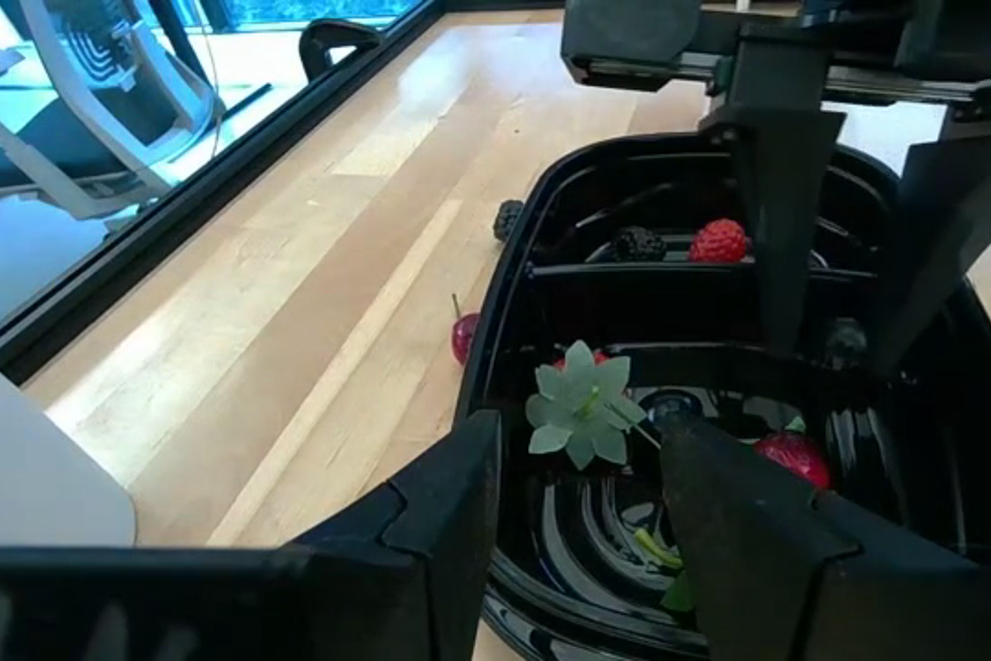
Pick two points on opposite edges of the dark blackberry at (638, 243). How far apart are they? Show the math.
Actual span ≈ 2.3 cm
Opposite edges: (613, 245), (662, 242)
Span in the image = √((662 - 613)² + (245 - 242)²) = 49 px
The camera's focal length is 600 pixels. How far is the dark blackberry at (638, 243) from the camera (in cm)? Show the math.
Distance = focal length · actual span / span in the image = 600 · 2.3 / 49 = 28.2 cm
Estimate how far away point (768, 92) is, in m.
0.148
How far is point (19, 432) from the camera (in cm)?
17.0
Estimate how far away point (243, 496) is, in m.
0.213
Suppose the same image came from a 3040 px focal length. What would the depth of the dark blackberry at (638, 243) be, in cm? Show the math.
Distance = focal length · actual span / span in the image = 3040 · 2.3 / 49 = 142.7 cm
